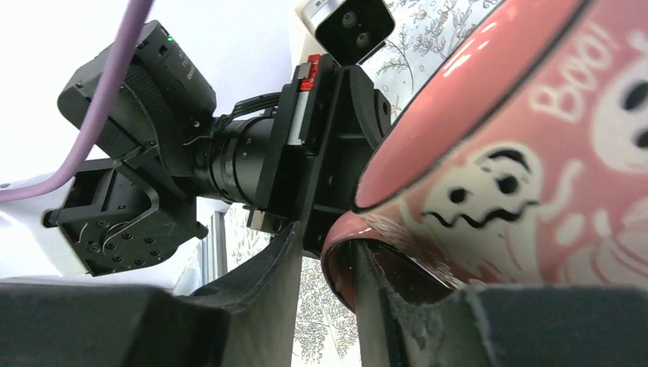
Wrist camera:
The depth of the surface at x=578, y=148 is 7.5 cm.
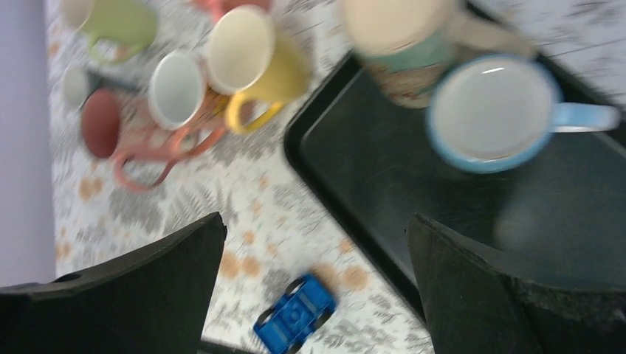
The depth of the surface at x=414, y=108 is 32.9 cm.
